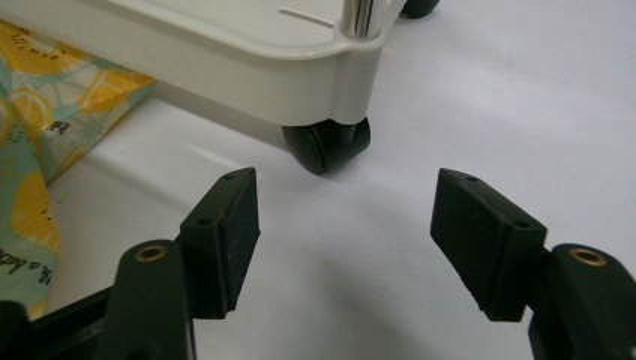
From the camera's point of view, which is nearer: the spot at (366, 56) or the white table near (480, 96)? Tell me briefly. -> The spot at (366, 56), by the look of it.
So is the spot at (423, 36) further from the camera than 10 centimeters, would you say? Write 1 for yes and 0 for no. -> 1
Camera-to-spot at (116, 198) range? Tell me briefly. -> The camera is 15.2 centimeters from the spot at (116, 198).
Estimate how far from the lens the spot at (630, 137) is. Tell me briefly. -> The camera is 17.8 centimeters from the spot at (630, 137).
